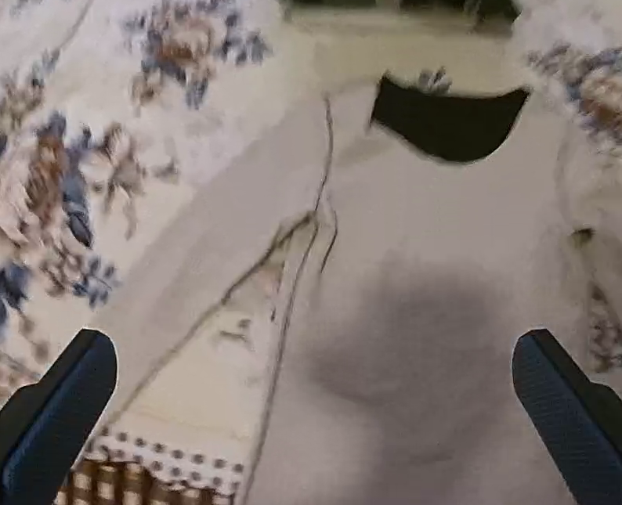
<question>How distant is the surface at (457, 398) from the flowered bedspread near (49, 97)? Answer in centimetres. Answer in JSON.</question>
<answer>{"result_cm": 63.9}</answer>
